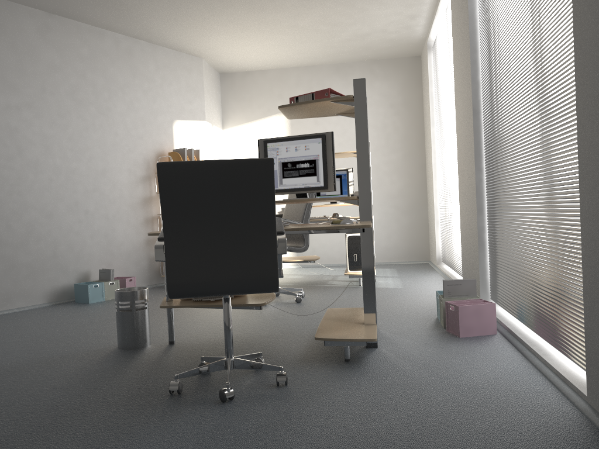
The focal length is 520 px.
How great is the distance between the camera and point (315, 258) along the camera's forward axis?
594 cm

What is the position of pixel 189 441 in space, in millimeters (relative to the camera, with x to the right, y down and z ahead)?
(-397, 784, 1876)

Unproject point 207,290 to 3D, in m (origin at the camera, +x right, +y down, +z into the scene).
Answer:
(-0.40, 0.29, 2.27)

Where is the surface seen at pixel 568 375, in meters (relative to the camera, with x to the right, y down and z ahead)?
(1.16, 0.65, 2.23)

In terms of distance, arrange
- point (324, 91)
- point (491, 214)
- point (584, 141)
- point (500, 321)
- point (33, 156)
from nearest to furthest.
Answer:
point (584, 141)
point (324, 91)
point (500, 321)
point (491, 214)
point (33, 156)

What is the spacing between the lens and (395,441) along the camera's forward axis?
5.89 ft

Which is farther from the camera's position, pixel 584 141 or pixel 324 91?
pixel 324 91

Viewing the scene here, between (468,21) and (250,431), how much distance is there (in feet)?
11.1

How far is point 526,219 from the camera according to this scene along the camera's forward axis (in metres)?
2.91

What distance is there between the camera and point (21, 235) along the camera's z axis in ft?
16.5

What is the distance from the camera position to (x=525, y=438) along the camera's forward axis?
177 cm

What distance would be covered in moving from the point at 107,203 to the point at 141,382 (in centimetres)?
366

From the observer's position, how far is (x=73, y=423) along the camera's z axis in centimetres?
210

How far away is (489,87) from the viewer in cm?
366

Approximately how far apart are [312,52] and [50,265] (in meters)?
4.25

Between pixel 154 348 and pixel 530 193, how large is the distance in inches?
94.8

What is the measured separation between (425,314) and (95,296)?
10.9 ft

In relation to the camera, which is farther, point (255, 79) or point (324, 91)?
point (255, 79)

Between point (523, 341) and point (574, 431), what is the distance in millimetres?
1060

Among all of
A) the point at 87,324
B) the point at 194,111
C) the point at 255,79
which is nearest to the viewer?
the point at 87,324

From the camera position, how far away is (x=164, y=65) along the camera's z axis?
6.55 metres

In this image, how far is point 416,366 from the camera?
2622 millimetres
